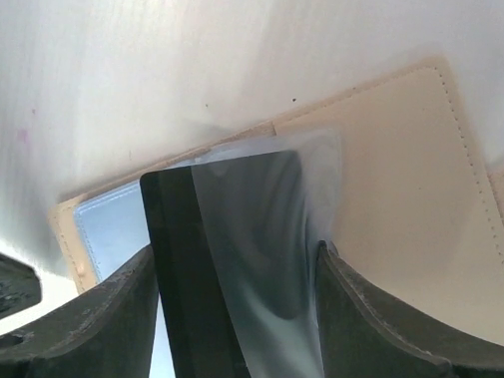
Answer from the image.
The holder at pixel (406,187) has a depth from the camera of 142 mm.
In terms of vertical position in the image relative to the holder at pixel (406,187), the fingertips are further down.
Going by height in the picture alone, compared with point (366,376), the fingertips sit higher.
